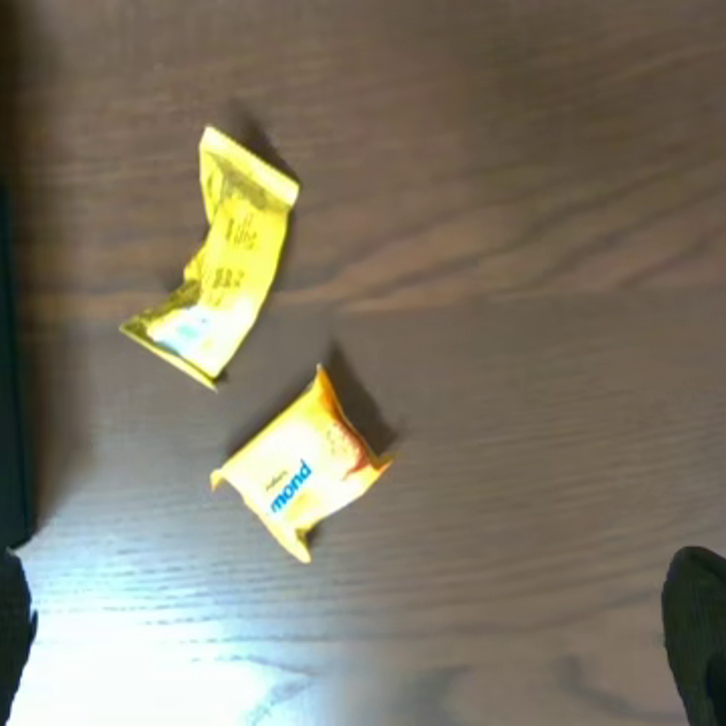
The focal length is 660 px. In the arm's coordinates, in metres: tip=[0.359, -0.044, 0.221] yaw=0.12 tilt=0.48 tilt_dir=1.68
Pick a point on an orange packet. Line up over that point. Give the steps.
Orange packet: pixel (301, 462)
Where the gripper would land: (334, 461)
Gap right in the image ≈ -0.015 m
Gap up in the image ≈ 0.000 m
Image right, in the arm's axes = (cos(yaw), sin(yaw)) = (cos(0.12), sin(0.12)) = (0.993, 0.120)
Image up, in the arm's axes = (-sin(yaw), cos(yaw)) = (-0.120, 0.993)
Move = gap right × image right + gap up × image up = -0.015 × (0.993, 0.120) + 0.000 × (-0.120, 0.993) = (-0.015, -0.002) m
Goal = tip + move = (0.359, -0.044) + (-0.015, -0.002) = (0.344, -0.046) m
Distance to move = √((-0.015)² + (-0.002)²) = 0.015 m
Lined up before the move (within 0.02 m)? 0.015 < 0.02, so yes
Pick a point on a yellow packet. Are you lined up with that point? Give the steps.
Yellow packet: pixel (218, 257)
Where the gripper would land: (334, 461)
Gap right in the image ≈ -0.052 m
Gap up in the image ≈ 0.092 m
Image right, in the arm's axes = (cos(yaw), sin(yaw)) = (cos(0.12), sin(0.12)) = (0.993, 0.120)
Image up, in the arm's axes = (-sin(yaw), cos(yaw)) = (-0.120, 0.993)
Move = gap right × image right + gap up × image up = -0.052 × (0.993, 0.120) + 0.092 × (-0.120, 0.993) = (-0.063, 0.085) m
Goal = tip + move = (0.359, -0.044) + (-0.063, 0.085) = (0.296, 0.041) m
Distance to move = √((-0.063)² + 0.085²) = 0.106 m
Lined up (within 0.02 m)? 0.106 ≥ 0.02, so no
